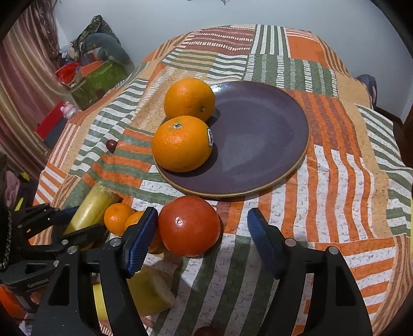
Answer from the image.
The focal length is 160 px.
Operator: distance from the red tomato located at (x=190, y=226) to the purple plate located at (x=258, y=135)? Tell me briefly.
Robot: Best guess: 127 millimeters.
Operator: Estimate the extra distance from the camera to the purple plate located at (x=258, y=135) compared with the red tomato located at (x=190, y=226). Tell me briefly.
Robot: Approximately 72 millimeters.
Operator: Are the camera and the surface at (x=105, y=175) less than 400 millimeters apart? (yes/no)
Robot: Yes.
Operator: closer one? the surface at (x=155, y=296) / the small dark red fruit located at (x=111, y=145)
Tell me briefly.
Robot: Should be the surface at (x=155, y=296).
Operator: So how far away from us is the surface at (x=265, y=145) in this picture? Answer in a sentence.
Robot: I'd estimate 157 millimeters.
